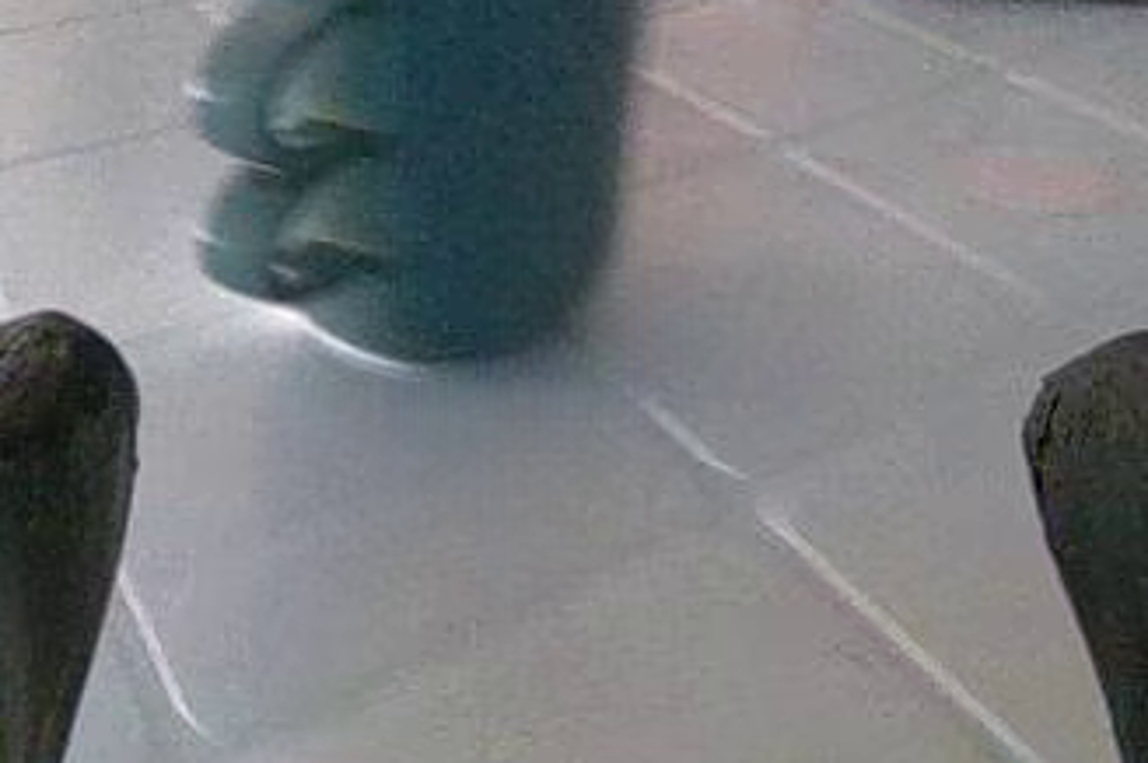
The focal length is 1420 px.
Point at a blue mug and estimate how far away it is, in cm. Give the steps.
Pixel: (418, 89)
Endpoints: (207, 66), (624, 120)
Size in pixels = sqrt((624 - 207)**2 + (120 - 66)**2) = 420 px
Actual size ~ 7.4 cm
Depth = focal length * actual size / size in pixels = 1420 * 7.4 / 420 = 25.0 cm
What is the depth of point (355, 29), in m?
0.232
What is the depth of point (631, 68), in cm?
25.7
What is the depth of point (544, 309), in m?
0.273
